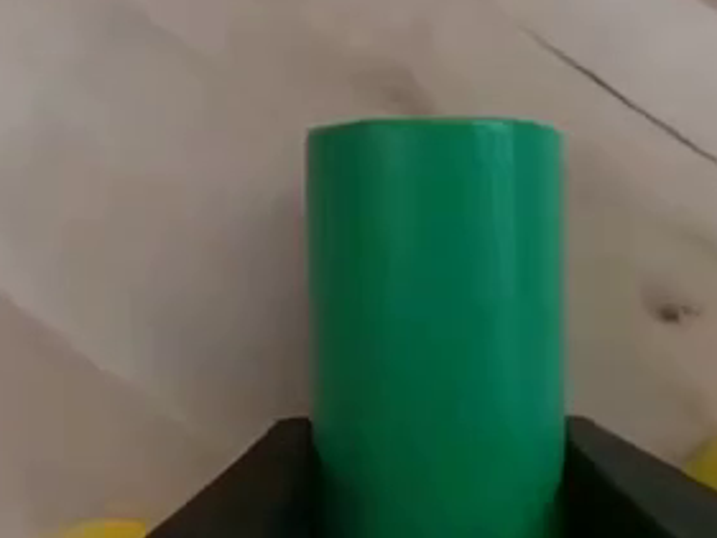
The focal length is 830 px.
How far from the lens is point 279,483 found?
0.270ft

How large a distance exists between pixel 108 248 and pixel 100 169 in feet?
0.04

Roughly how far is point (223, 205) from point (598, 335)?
0.180 feet

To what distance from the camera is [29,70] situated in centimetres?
11.9

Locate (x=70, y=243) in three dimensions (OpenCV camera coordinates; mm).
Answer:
(-41, -4, 119)

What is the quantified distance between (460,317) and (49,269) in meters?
0.07

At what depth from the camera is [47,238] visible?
12.0cm

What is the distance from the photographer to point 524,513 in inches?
3.47

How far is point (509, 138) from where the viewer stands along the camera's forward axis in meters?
0.09

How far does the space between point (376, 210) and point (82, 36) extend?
5.7 centimetres

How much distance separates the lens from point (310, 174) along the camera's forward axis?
9.6 centimetres

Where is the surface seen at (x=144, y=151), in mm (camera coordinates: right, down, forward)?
(-30, -16, 117)

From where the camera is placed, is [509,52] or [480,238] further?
[509,52]

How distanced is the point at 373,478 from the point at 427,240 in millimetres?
26

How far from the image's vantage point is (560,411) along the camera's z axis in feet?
0.31

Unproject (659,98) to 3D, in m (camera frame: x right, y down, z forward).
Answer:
(0.040, -0.023, 0.110)

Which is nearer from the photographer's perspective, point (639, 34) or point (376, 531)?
point (376, 531)

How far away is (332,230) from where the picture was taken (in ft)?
0.30

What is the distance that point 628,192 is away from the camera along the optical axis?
111 millimetres

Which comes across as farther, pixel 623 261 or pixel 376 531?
pixel 623 261

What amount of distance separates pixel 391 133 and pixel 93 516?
74mm
